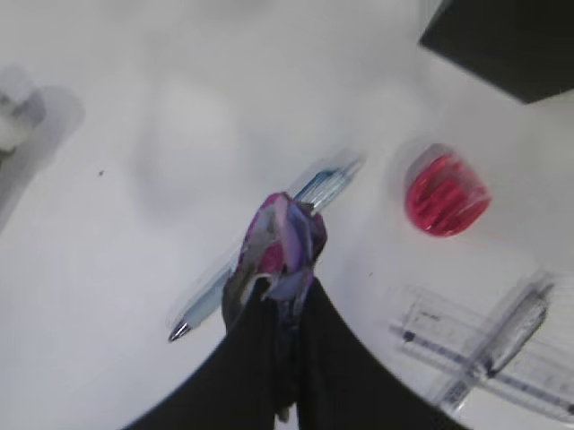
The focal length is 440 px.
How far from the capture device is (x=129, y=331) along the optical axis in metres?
0.27

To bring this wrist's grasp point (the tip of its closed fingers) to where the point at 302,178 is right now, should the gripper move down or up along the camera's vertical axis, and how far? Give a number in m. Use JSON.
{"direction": "up", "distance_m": 0.037}

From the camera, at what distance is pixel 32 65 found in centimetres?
26.2

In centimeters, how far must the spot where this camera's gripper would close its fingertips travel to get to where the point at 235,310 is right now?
1.7

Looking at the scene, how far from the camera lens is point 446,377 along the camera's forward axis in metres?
0.26

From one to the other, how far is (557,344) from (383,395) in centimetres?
23.8

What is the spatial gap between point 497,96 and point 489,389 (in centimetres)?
16.8

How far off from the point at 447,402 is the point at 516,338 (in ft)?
0.17

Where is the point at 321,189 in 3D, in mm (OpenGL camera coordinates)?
(19, 5, -249)

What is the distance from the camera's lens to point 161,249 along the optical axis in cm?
26.6

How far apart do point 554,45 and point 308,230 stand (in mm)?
133

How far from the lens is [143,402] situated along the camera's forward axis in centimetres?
27.3

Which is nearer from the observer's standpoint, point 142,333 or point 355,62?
point 355,62

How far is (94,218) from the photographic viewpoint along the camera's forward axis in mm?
267

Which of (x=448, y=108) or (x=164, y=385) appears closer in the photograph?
(x=448, y=108)

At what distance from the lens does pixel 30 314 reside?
275mm

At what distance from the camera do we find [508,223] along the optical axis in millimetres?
251

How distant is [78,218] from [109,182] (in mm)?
30

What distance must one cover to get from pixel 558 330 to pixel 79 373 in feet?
0.94

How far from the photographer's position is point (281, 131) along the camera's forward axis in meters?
0.26

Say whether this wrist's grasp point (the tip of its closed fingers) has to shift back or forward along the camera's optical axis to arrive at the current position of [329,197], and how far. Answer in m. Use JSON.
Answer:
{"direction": "forward", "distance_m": 0.130}

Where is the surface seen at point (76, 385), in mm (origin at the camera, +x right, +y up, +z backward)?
(-131, -117, -275)

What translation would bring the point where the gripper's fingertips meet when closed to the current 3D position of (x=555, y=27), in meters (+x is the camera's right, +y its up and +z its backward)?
(0.100, 0.089, -0.043)

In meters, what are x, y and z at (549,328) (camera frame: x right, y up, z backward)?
(0.149, -0.075, -0.254)
